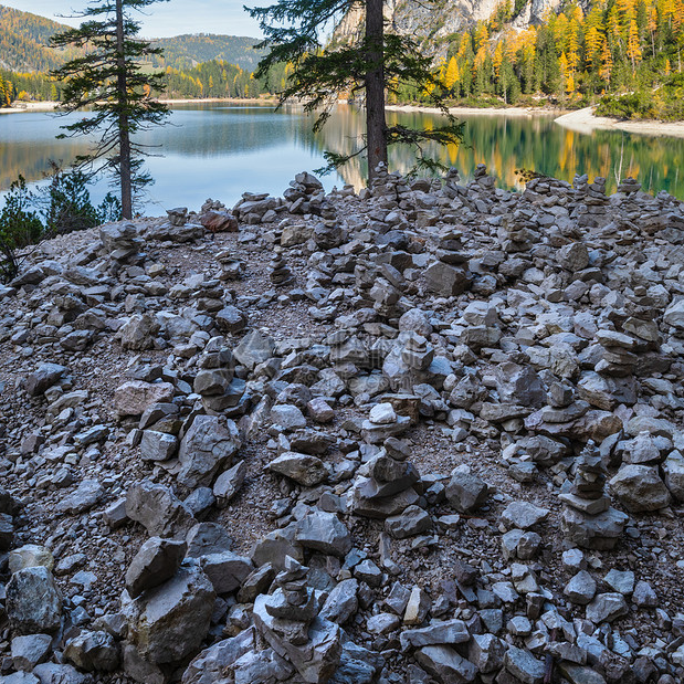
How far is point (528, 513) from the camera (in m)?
3.381
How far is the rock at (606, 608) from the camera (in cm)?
287.5
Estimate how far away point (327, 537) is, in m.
3.297
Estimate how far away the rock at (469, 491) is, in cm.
351.0
